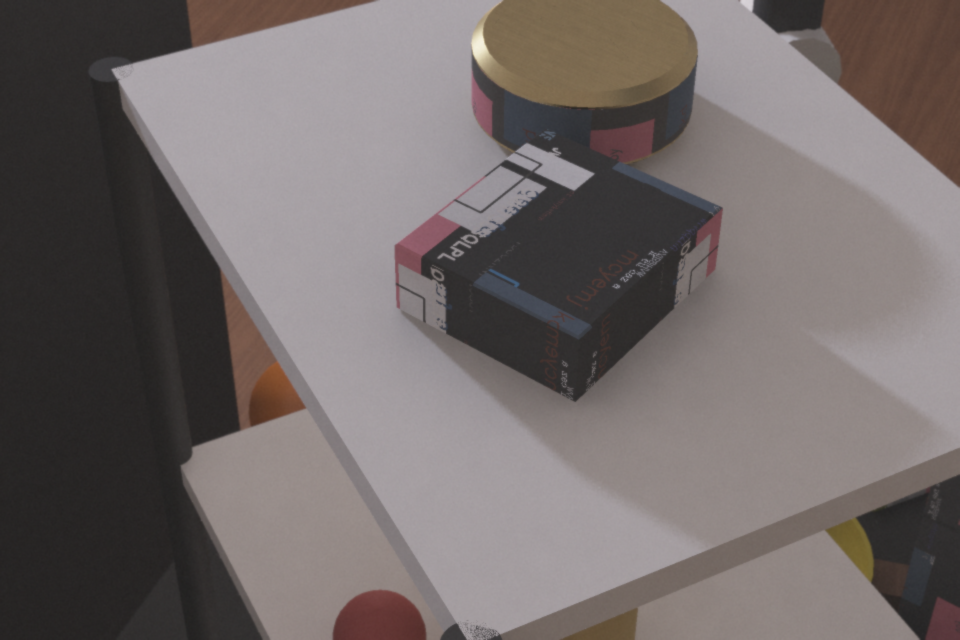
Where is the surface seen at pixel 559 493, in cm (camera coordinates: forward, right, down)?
(51.3, 2.4, 5.2)

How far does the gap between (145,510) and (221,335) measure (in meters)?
0.189

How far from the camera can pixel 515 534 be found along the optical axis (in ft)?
1.643

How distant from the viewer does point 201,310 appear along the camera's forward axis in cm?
165.1

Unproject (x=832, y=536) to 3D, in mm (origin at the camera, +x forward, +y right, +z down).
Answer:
(1074, 222, 136)

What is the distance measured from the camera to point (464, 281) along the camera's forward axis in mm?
544

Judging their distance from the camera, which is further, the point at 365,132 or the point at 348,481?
the point at 348,481

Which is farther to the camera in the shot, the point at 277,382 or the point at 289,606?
the point at 277,382

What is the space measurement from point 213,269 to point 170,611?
643 mm

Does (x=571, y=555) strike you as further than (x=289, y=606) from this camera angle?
No

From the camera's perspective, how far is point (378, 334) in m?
0.566

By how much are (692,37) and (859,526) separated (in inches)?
19.76

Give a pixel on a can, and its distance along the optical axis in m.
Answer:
[584,74], 0.619 m

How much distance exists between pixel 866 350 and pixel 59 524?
108.1 centimetres

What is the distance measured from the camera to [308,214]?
0.614 meters

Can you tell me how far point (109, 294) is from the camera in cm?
147.8

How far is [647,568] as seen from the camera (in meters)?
0.491

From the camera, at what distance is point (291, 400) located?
1.098 metres
